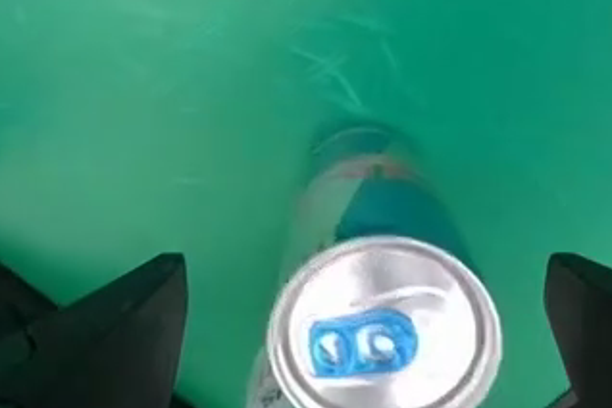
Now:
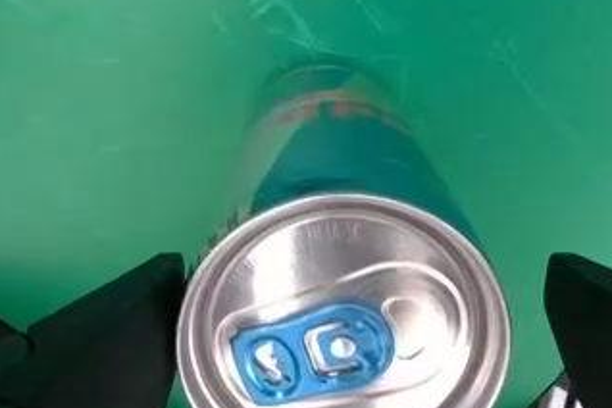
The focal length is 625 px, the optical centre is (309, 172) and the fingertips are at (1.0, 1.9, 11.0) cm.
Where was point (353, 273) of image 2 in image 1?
[395, 292]
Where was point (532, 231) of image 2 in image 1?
[529, 270]
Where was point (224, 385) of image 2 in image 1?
[291, 362]
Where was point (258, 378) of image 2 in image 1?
[321, 358]
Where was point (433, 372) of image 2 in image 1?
[444, 368]
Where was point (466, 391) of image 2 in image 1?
[468, 381]
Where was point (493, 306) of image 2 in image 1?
[490, 324]
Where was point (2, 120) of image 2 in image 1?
[95, 148]
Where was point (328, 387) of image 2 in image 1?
[369, 370]
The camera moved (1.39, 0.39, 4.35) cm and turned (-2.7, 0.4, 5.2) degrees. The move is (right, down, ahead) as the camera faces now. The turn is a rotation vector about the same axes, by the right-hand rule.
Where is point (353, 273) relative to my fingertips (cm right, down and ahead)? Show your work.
Same point in image 1: (395, 292)
Lens distortion: small
Corrected for the turn = (395, 292) rotated by (2.7, -0.4, -5.2) degrees = (399, 254)
Parallax in x = 399 - 353 = 46 px
Pixels from centre = 399 - 309 = 90 px
Depth = (focal length · move right - pixels from centre · move ahead) / parallax = (625 · 1.39 - 90 · 4.35) / 46 = (868.75 - 391.5) / 46 = 477.25 / 46 = 10.4 cm
Right of the camera = (x - centre x) · depth / focal length = (353 - 309) · 10.4 / 625 = 0.7 cm
Down from the camera = (y - centre y) · depth / focal length = (273 - 172) · 10.4 / 625 = 1.7 cm
Offset = (right, down, depth) - fingertips = (0.7, 1.7, 10.4) - (1.0, 1.9, 11.0) = (-0.3, -0.2, -0.6) cm
Between the fingers? yes
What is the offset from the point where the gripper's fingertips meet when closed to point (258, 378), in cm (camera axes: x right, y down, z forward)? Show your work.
Same point in image 1: (321, 358)
Lens distortion: small
Corrected for the turn = (321, 358) rotated by (2.7, -0.4, -5.2) degrees = (332, 325)
Parallax in x = 332 - 258 = 74 px
Pixels from centre = 332 - 309 = 23 px
Depth = (focal length · move right - pixels from centre · move ahead) / parallax = (625 · 1.39 - 23 · 4.35) / 74 = (868.75 - 100.05) / 74 = 768.7 / 74 = 10.4 cm
Right of the camera = (x - centre x) · depth / focal length = (258 - 309) · 10.4 / 625 = -0.8 cm
Down from the camera = (y - centre y) · depth / focal length = (378 - 172) · 10.4 / 625 = 3.4 cm
Offset = (right, down, depth) - fingertips = (-0.8, 3.4, 10.4) - (1.0, 1.9, 11.0) = (-1.8, 1.5, -0.6) cm
Between the fingers? maybe
